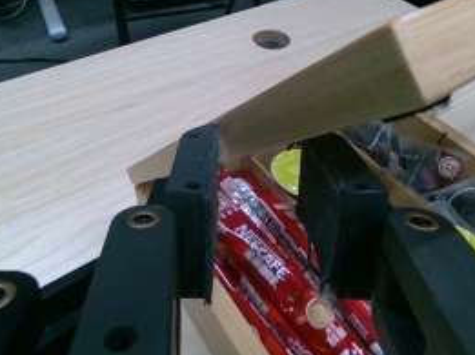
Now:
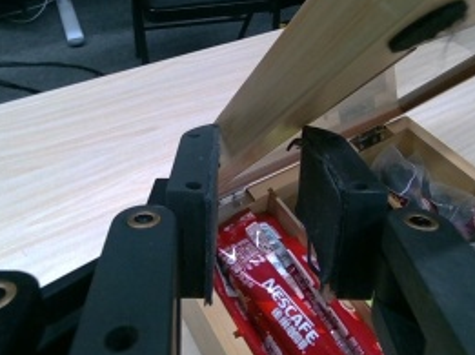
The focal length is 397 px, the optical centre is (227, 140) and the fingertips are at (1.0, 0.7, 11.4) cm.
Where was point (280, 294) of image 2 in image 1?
[252, 237]
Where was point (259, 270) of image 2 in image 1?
[232, 218]
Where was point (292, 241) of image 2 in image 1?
[265, 193]
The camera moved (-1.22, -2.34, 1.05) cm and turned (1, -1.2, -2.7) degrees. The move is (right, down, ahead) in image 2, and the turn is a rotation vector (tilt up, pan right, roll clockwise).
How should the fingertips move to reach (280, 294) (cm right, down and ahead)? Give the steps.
Match in image 1: (252, 237)
Lens distortion: small
With the camera's turn undone = (252, 237) rotated by (-1, 1.2, 2.7) degrees = (256, 246)
Shift in y = 246 - 294 = -48 px
Pixels from centre = 246 - 140 = 106 px
Depth = (focal length · move down - pixels from centre · move ahead) / shift = (397 · (-2.34) - 106 · 1.05) / (-48) = (-928.98 - 111.3) / (-48) = -1040.28 / (-48) = 21.7 cm
Right of the camera = (x - centre x) · depth / focal length = (280 - 227) · 21.7 / 397 = 2.9 cm
Down from the camera = (y - centre y) · depth / focal length = (294 - 140) · 21.7 / 397 = 8.4 cm
Offset = (right, down, depth) - fingertips = (2.9, 8.4, 21.7) - (1.0, 0.7, 11.4) = (1.9, 7.7, 10.3) cm
Between the fingers? no
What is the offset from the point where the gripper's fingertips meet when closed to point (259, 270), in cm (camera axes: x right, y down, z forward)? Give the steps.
Match in image 1: (232, 218)
Lens distortion: small
With the camera's turn undone = (232, 218) rotated by (-1, 1.2, 2.7) degrees = (236, 226)
Shift in y = 226 - 270 = -44 px
Pixels from centre = 226 - 140 = 86 px
Depth = (focal length · move down - pixels from centre · move ahead) / shift = (397 · (-2.34) - 86 · 1.05) / (-44) = (-928.98 - 90.3) / (-44) = -1019.28 / (-44) = 23.2 cm
Right of the camera = (x - centre x) · depth / focal length = (259 - 227) · 23.2 / 397 = 1.9 cm
Down from the camera = (y - centre y) · depth / focal length = (270 - 140) · 23.2 / 397 = 7.6 cm
Offset = (right, down, depth) - fingertips = (1.9, 7.6, 23.2) - (1.0, 0.7, 11.4) = (0.9, 6.9, 11.8) cm
Between the fingers? no
